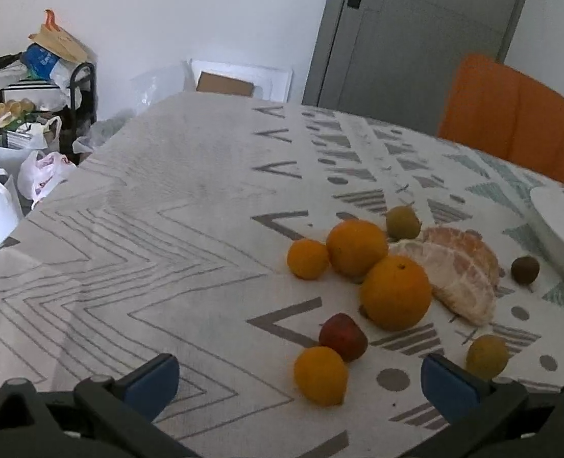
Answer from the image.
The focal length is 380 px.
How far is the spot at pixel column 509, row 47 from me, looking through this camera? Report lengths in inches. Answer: approx. 56.3 inches
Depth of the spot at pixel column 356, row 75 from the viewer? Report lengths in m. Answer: approx. 1.583 meters
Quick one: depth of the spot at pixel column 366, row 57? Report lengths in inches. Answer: approx. 60.4 inches
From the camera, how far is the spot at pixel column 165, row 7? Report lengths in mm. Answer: approx. 1406 millimeters
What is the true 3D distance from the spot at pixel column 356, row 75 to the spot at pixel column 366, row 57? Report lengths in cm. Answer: approx. 9.7 centimeters
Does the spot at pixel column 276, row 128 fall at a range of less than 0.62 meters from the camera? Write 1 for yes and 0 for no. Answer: 1
